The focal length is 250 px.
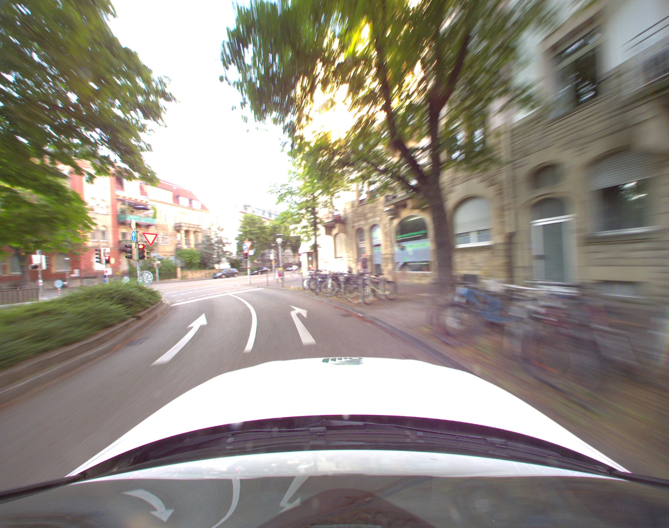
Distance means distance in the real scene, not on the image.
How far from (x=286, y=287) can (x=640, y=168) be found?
1537 cm

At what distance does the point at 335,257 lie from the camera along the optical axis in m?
20.6

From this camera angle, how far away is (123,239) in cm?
4316

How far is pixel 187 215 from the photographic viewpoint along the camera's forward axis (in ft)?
162

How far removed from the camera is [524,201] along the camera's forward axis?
8092 millimetres

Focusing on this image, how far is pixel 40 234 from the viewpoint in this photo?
18.7 feet

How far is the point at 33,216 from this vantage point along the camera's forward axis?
6.66 meters

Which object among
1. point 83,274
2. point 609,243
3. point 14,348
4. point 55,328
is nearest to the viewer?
point 14,348

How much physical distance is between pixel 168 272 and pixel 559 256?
45.6 metres

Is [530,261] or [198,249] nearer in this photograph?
[530,261]

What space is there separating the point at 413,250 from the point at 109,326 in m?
12.4

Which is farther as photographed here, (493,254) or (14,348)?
(493,254)

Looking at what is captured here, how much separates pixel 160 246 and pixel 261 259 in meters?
28.7

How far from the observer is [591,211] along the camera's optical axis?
6.69 m

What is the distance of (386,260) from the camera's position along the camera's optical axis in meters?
15.6

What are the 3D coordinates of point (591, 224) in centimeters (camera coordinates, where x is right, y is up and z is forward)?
(674, 101, 667)

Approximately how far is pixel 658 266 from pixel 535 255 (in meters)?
2.75

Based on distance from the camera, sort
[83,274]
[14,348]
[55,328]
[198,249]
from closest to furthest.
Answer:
1. [14,348]
2. [55,328]
3. [83,274]
4. [198,249]

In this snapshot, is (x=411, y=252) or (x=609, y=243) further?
(x=411, y=252)

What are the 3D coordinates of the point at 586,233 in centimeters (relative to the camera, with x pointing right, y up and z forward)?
(659, 76, 667)

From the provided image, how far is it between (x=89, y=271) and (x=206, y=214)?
2365 cm

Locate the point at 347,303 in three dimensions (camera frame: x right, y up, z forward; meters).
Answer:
(0.28, -1.43, 8.80)

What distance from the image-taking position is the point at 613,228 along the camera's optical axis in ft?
22.0
